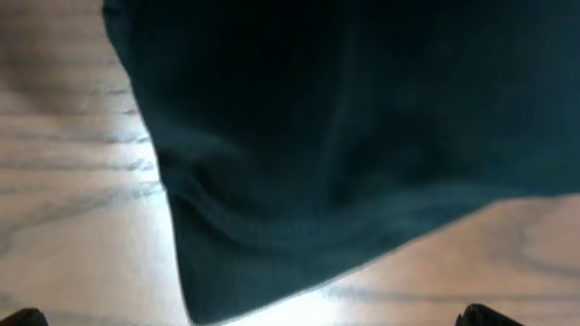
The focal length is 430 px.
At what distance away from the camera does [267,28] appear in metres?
0.117

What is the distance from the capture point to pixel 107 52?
4.43 inches

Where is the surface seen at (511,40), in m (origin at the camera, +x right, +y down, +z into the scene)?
(0.065, -0.036, 0.132)

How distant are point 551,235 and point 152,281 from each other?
15.8cm

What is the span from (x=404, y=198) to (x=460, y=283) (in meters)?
0.058

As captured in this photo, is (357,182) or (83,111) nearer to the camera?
(83,111)

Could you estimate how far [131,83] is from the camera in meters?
0.118

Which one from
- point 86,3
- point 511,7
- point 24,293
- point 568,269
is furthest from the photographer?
point 568,269

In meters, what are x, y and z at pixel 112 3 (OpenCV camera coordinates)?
(-0.046, -0.041, 0.108)

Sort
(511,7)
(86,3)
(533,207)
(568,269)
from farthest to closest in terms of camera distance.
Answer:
(568,269) > (533,207) > (511,7) > (86,3)

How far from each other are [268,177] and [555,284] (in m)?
0.144

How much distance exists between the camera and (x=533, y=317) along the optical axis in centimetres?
20.4

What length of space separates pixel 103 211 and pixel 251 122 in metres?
0.058

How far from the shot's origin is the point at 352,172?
0.469ft

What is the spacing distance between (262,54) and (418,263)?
0.106 m

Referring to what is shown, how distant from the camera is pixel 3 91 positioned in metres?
0.112

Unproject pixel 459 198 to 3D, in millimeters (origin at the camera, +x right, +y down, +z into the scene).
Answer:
(60, 13, 158)

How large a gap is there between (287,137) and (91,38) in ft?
0.202

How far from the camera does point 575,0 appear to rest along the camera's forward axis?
0.129 m

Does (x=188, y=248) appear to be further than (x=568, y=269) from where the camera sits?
No

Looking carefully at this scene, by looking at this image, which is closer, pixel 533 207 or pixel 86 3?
pixel 86 3

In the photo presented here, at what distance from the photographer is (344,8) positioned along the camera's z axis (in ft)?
0.387

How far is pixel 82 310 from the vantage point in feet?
0.515
